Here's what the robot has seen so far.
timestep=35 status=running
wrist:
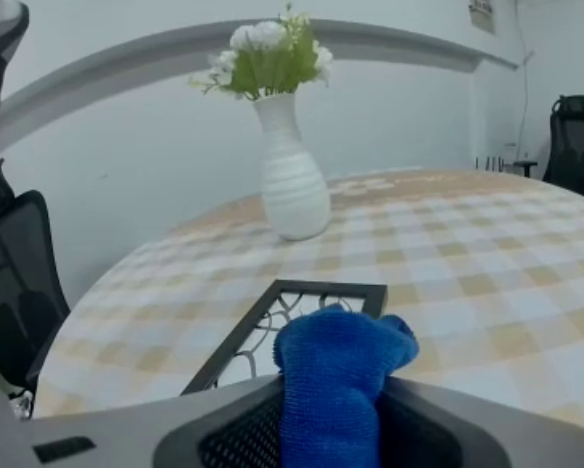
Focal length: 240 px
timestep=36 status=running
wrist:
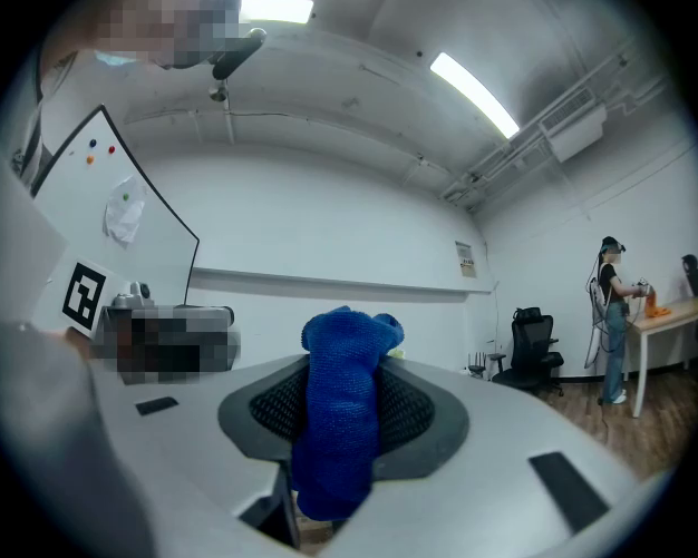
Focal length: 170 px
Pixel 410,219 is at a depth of 2.01 meters.
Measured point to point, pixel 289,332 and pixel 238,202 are 1.30 meters apart.
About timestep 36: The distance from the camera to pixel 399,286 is 1.75 meters.
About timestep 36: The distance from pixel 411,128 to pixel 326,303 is 2.34 meters.
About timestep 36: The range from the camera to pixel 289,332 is 1.37 meters.
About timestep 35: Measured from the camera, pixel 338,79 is 1.26 meters away.
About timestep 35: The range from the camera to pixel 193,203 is 1.21 meters.
